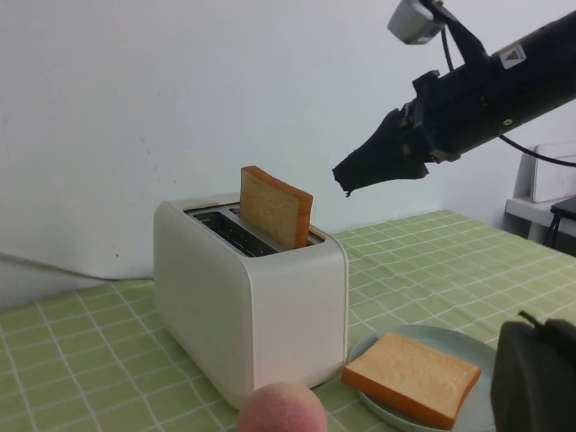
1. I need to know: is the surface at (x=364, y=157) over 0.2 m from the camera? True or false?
True.
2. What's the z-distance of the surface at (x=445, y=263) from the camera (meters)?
I'd estimate 0.956 m.
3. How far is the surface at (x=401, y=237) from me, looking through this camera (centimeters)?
107.4 cm from the camera.
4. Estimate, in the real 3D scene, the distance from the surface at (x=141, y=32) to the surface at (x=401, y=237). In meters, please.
That's roughly 0.606 m.
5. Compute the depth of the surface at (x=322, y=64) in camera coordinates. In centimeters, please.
93.7 cm.
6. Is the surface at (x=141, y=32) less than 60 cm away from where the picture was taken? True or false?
False.
